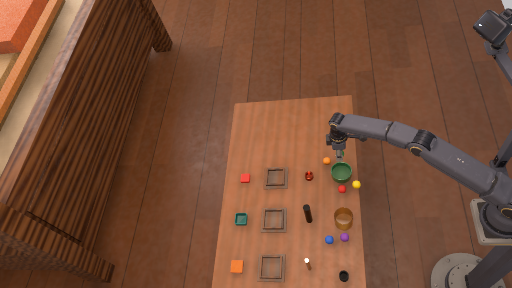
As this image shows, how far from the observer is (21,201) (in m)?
1.91

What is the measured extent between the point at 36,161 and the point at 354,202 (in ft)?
5.23

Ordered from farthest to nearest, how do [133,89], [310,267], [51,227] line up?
[133,89]
[51,227]
[310,267]

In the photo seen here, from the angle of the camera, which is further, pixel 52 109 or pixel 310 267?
pixel 52 109

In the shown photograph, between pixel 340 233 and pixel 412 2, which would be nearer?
pixel 340 233

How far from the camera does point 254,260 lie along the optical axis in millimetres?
1587

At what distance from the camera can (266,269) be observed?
1551mm

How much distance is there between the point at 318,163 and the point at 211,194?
1148 mm

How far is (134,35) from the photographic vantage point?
9.964 feet

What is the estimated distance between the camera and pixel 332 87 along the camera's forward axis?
3001mm

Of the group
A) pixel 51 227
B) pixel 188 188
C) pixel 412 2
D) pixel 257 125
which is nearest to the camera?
pixel 257 125

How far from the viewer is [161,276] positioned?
2469 mm

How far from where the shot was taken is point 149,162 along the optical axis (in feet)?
9.75

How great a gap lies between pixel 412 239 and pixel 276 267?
1.11 m

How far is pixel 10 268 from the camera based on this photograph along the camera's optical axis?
96.78 inches

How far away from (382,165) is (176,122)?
1.60 m

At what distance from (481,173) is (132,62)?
253.5 centimetres

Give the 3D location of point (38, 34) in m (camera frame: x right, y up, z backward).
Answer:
(-1.383, 0.696, -2.487)

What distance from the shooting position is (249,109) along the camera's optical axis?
2.02 m

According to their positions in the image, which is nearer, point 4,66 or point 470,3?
point 4,66

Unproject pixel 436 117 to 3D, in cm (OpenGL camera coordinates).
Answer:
(123.6, 18.2, -267.8)

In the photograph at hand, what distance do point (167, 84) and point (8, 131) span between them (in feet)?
4.34

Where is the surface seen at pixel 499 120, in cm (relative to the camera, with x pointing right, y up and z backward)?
(160.1, 15.5, -257.2)
